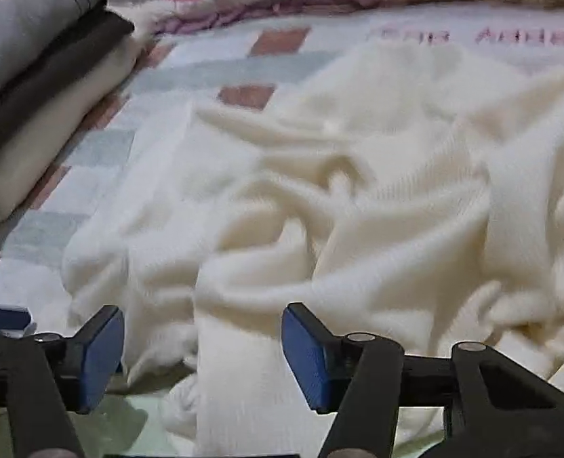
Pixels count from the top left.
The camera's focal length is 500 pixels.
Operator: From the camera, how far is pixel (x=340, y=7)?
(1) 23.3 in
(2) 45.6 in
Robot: 1
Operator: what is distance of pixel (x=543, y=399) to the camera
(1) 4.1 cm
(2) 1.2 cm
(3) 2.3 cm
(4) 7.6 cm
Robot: 4
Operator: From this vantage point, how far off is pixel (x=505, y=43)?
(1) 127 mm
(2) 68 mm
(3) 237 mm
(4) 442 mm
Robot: 4
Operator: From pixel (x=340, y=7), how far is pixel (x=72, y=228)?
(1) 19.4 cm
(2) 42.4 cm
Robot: 2
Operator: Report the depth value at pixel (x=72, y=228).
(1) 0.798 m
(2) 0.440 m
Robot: 2
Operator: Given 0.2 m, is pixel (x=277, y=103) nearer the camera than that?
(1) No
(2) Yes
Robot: 1
